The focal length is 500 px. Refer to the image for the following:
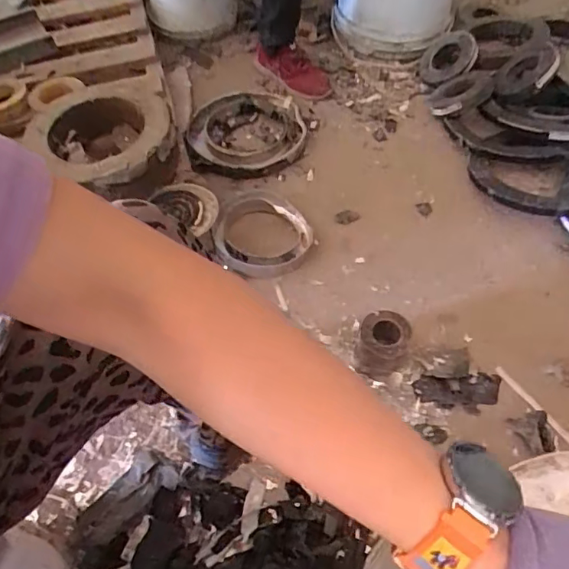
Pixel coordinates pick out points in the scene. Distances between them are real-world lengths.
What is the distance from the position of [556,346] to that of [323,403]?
2.646 feet

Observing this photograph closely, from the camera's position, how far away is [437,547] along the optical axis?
0.23m

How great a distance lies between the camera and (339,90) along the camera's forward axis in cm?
128.9

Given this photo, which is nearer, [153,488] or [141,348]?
[141,348]

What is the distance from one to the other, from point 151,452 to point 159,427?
41 mm

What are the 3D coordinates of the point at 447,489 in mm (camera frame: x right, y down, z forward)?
(76, 97, 235)

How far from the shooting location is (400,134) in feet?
3.86

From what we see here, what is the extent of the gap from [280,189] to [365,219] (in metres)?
0.21

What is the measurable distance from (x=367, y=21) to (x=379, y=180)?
42.5cm

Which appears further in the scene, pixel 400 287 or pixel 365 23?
pixel 365 23

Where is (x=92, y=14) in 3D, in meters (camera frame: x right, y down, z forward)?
(-0.495, -0.696, 1.288)

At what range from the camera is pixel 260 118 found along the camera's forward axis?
120.0cm

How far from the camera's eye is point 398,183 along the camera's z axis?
111.1cm

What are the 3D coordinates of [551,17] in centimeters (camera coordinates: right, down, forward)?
(74.1, -74.1, 138.6)

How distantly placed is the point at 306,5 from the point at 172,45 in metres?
0.44

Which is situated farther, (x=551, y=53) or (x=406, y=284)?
(x=551, y=53)

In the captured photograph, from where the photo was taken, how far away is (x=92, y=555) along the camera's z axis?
0.69 metres

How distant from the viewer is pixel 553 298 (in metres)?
0.95

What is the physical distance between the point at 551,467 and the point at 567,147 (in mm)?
872

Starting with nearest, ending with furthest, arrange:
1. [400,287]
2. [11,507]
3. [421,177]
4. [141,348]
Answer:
[141,348], [11,507], [400,287], [421,177]

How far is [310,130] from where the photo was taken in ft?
3.94

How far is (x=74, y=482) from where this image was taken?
772 mm

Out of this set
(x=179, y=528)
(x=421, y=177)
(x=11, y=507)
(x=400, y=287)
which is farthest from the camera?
(x=421, y=177)
